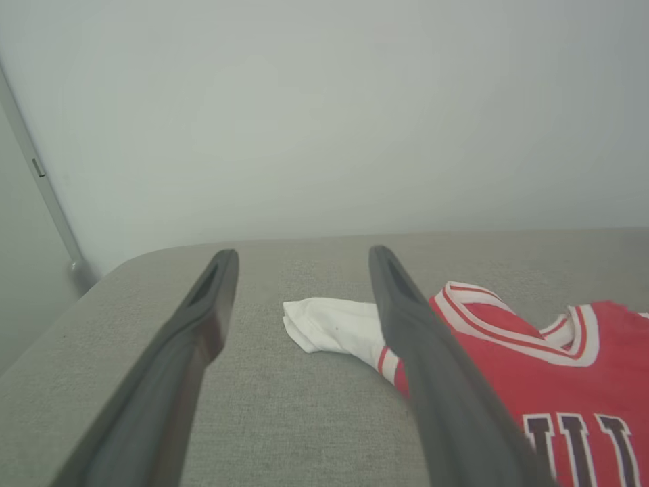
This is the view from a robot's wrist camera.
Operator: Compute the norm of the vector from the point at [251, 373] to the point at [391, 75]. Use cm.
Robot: ~50.3 centimetres
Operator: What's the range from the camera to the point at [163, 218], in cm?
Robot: The point at [163, 218] sits about 68.0 centimetres away.
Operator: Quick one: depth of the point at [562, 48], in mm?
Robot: 518 millimetres or so.
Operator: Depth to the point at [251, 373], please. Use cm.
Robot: 27.3 centimetres or so.
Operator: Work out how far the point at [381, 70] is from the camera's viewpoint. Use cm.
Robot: Around 54.0 centimetres.
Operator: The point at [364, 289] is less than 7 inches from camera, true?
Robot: nope
